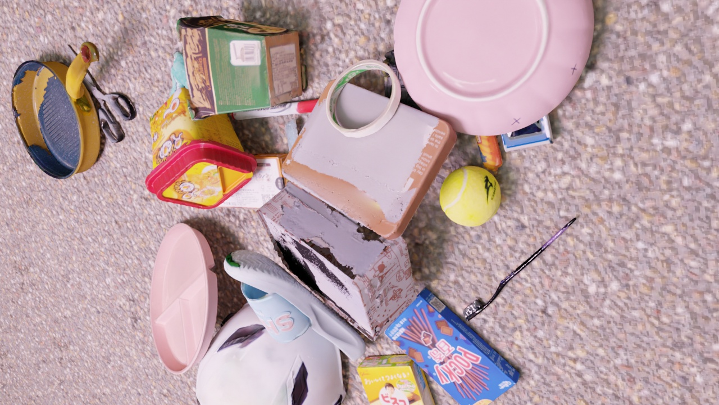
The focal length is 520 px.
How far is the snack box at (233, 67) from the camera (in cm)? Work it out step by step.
Endpoints: (185, 67), (303, 67)
True span ~ 14.1 cm
Span in the image = 303 - 185 = 118 px
Depth = focal length * true span / span in the image = 520 * 14.1 / 118 = 62.1 cm
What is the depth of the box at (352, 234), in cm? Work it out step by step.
Endpoints: (429, 114), (332, 309)
True span ~ 24.5 cm
Span in the image = sqrt((429 - 332)**2 + (309 - 114)**2) = 218 px
Depth = focal length * true span / span in the image = 520 * 24.5 / 218 = 58.4 cm
